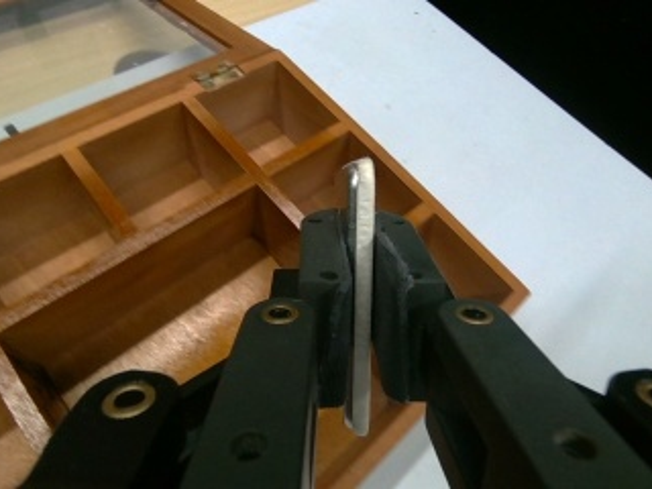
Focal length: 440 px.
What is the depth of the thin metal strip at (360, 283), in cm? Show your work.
Real span ~ 6.2 cm
Opposite edges: (360, 159), (360, 435)
Apparent span = 435 - 159 = 276 px
Distance = focal length * real span / apparent span = 440 * 6.2 / 276 = 9.9 cm
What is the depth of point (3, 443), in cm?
18.2
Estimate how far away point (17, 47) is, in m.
0.287
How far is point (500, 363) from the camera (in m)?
0.063
